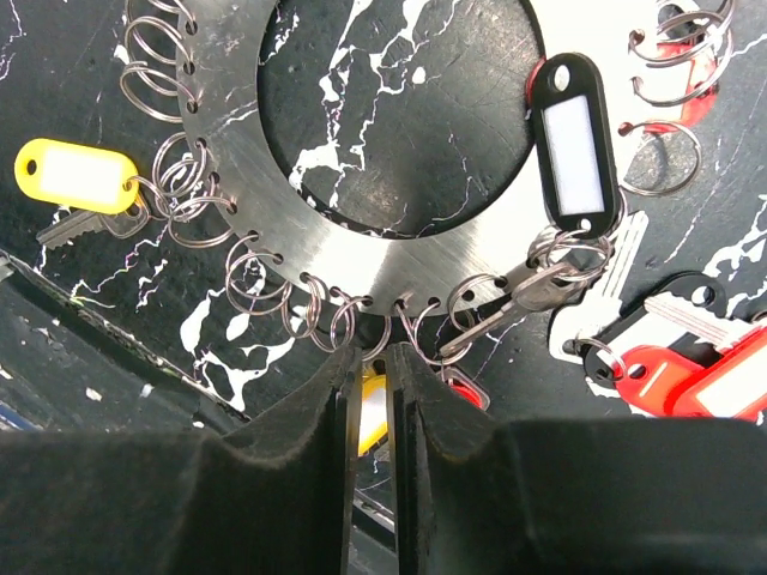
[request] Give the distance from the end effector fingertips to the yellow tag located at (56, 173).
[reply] About 12.5 cm.
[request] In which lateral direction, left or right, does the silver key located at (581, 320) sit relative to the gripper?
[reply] Right.
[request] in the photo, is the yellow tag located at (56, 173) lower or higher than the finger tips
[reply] Higher.
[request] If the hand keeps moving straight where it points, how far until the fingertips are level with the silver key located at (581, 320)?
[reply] About 0.8 cm.
